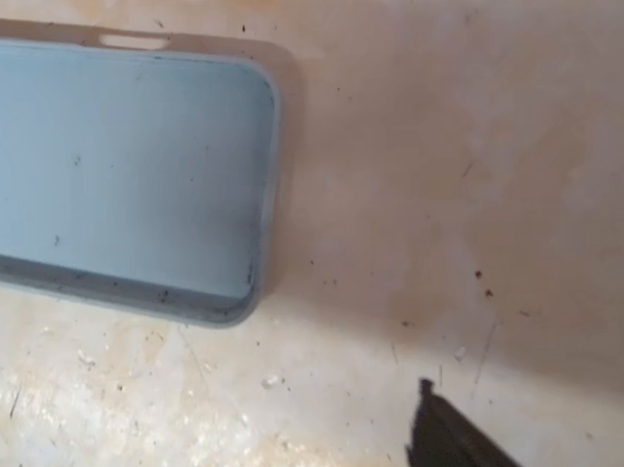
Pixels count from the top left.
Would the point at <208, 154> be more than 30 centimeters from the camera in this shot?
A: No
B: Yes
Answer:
A: No
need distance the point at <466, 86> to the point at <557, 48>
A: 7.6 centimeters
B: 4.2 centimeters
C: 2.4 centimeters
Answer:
C: 2.4 centimeters
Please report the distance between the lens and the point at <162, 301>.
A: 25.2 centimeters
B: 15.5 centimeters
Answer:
B: 15.5 centimeters
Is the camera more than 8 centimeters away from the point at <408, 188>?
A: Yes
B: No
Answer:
A: Yes
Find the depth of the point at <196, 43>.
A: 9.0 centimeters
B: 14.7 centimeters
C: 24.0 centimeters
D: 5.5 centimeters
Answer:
B: 14.7 centimeters
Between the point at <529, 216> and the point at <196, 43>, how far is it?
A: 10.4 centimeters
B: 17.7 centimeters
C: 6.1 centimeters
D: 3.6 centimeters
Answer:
A: 10.4 centimeters
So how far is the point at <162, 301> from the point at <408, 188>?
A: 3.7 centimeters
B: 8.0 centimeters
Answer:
B: 8.0 centimeters
